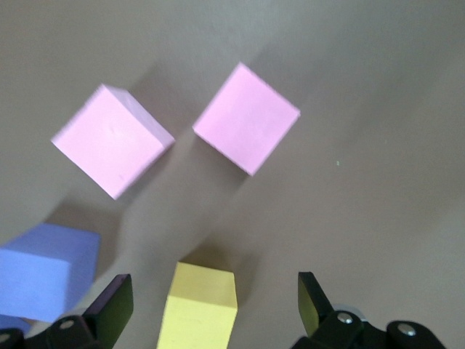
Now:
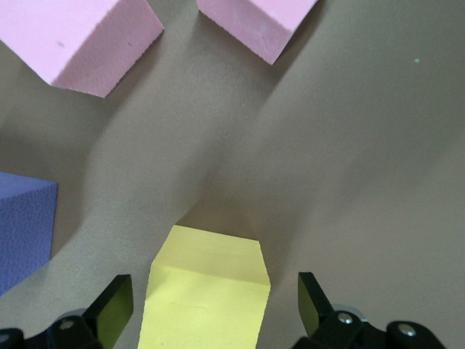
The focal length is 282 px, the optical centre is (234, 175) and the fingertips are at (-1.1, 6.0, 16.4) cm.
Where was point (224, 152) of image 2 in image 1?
[212, 216]
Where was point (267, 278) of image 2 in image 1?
[236, 303]
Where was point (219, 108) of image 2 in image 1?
[209, 189]
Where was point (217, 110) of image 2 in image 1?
[208, 191]
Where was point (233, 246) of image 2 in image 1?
[217, 279]
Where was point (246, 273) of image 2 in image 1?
[223, 300]
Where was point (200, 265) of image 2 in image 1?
[196, 295]
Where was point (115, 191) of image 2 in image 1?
[139, 240]
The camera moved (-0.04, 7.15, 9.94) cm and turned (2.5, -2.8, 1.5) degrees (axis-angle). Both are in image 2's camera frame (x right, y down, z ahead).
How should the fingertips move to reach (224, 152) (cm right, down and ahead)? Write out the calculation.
In image 1: (212, 216)
Lens distortion: small
Corrected for the turn = (212, 216) rotated by (-2.5, 2.8, -1.5) degrees = (227, 229)
Parallax in y = 229 - 152 = 77 px
Pixels from centre = 229 - 175 = 54 px
Depth = (focal length * move down - pixels from centre * move ahead) / parallax = (282 * 7.15 - 54 * 9.94) / 77 = (2016.3 - 536.76) / 77 = 1479.54 / 77 = 19.2 cm
Right of the camera = (x - centre x) * depth / focal length = (224 - 234) * 19.2 / 282 = -0.7 cm
Down from the camera = (y - centre y) * depth / focal length = (152 - 175) * 19.2 / 282 = -1.6 cm
Offset = (right, down, depth) - fingertips = (-0.7, -1.6, 19.2) - (-1.1, 6.0, 16.4) = (0.4, -7.6, 2.8) cm
Between the fingers? no
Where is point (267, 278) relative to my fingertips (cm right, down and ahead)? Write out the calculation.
In image 1: (236, 303)
Lens distortion: small
Corrected for the turn = (236, 303) rotated by (-2.5, 2.8, -1.5) degrees = (254, 318)
Parallax in y = 318 - 278 = 40 px
Pixels from centre = 318 - 175 = 143 px
Depth = (focal length * move down - pixels from centre * move ahead) / parallax = (282 * 7.15 - 143 * 9.94) / 40 = (2016.3 - 1421.42) / 40 = 594.88 / 40 = 14.9 cm
Right of the camera = (x - centre x) * depth / focal length = (267 - 234) * 14.9 / 282 = 1.7 cm
Down from the camera = (y - centre y) * depth / focal length = (278 - 175) * 14.9 / 282 = 5.4 cm
Offset = (right, down, depth) - fingertips = (1.7, 5.4, 14.9) - (-1.1, 6.0, 16.4) = (2.8, -0.6, -1.5) cm
Between the fingers? maybe
